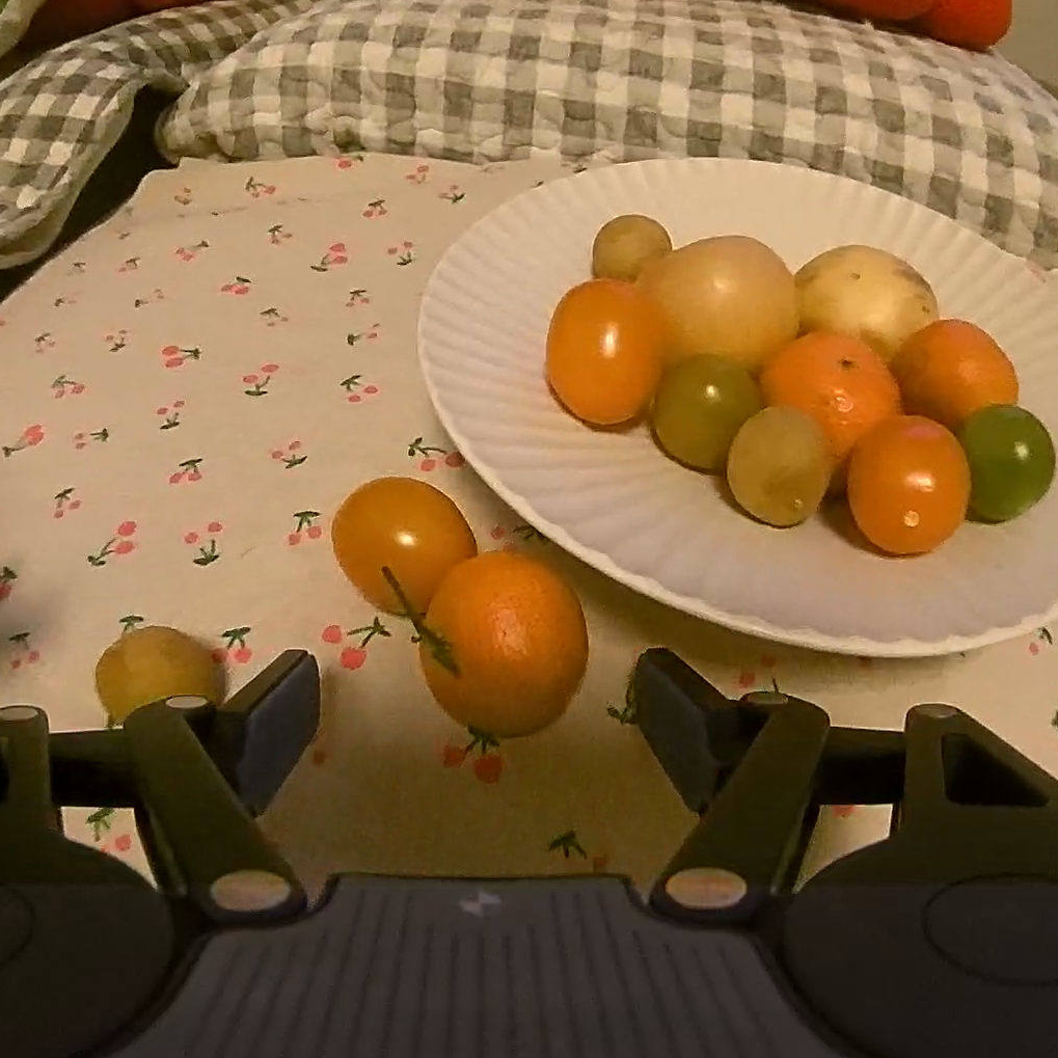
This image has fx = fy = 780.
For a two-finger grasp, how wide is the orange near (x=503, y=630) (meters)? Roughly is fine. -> Probably around 0.03 meters.
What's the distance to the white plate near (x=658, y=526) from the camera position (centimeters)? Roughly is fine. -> Maybe 17 centimeters.
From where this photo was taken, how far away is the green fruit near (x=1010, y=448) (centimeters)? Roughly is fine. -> Looks like 15 centimeters.
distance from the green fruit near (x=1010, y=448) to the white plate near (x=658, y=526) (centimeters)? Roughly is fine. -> My estimate is 9 centimeters.
